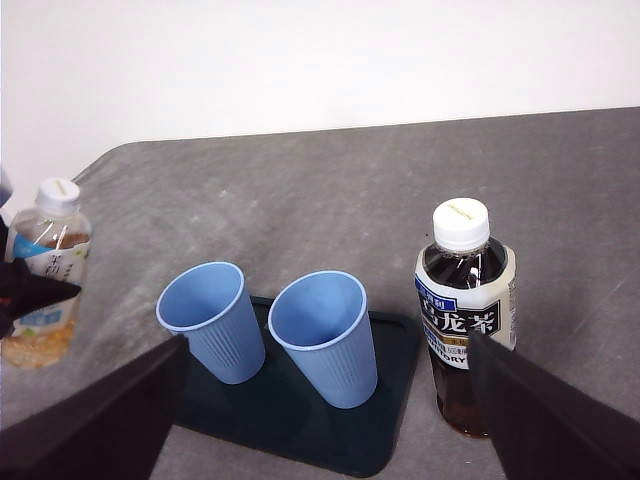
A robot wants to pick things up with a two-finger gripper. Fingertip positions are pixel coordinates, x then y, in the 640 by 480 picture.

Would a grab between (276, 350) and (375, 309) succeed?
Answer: Yes

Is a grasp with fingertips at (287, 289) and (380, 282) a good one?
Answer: No

